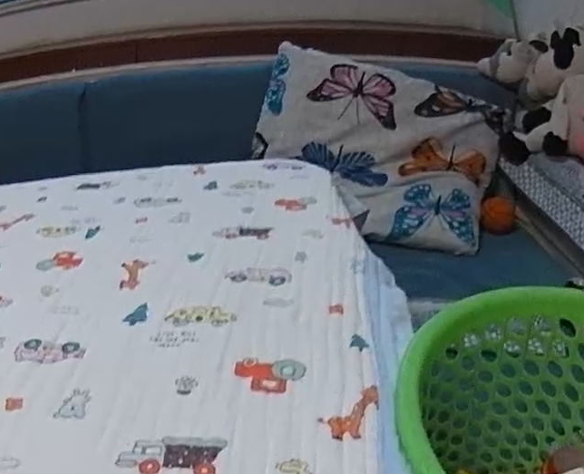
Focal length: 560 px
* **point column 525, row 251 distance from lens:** 47 inches.
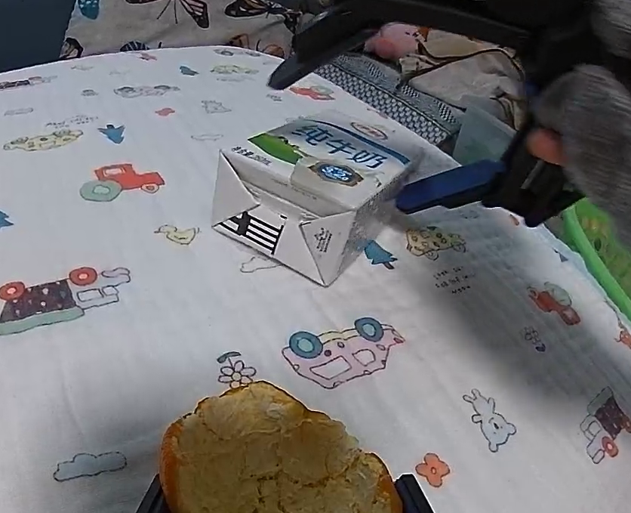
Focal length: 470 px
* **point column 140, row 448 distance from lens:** 5 inches.
